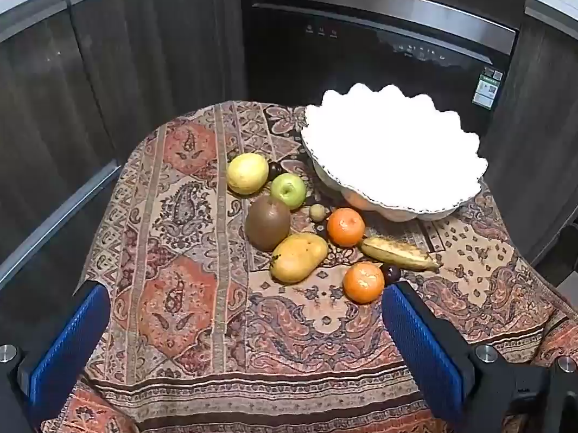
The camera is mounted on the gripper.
1. Hit the spotted banana sideways toward the nearest side edge of the frame. Which way is that, left or right?
Right.
2. Scanning the image right to left, which of the yellow lemon or the spotted banana would the arm reach last?
The yellow lemon.
